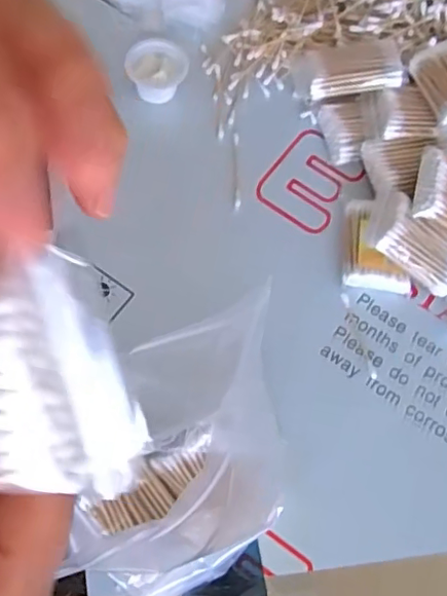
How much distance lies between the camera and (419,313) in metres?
0.50

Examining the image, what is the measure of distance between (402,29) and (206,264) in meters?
0.27

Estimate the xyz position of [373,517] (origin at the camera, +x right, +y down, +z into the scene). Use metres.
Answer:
(0.109, 0.163, 0.425)

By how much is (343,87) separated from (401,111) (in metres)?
0.05

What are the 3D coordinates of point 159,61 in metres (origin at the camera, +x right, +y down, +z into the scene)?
(-0.058, -0.198, 0.538)

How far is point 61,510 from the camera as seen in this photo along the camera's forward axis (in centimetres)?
16.0

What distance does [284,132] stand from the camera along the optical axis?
56.0 cm

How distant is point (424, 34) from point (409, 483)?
0.39 m

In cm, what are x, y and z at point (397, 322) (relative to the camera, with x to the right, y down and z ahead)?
(13.9, 2.4, 49.6)

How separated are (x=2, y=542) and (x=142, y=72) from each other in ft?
1.50

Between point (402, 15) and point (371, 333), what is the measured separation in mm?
281

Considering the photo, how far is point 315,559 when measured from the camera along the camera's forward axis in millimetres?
407

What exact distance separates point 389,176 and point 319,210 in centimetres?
6.1

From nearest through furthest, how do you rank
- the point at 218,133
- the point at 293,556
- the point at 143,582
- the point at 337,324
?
1. the point at 143,582
2. the point at 293,556
3. the point at 337,324
4. the point at 218,133

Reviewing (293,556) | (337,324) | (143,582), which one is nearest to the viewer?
(143,582)

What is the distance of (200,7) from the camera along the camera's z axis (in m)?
0.58

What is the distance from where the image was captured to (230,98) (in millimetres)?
567

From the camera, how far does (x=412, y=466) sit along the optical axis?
1.466 ft

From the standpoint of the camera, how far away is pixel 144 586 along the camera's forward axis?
1.146 feet

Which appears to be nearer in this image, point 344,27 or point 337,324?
point 337,324

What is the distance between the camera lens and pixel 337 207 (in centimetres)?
52.9

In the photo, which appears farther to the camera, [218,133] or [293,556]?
[218,133]

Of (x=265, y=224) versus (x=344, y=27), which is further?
(x=344, y=27)
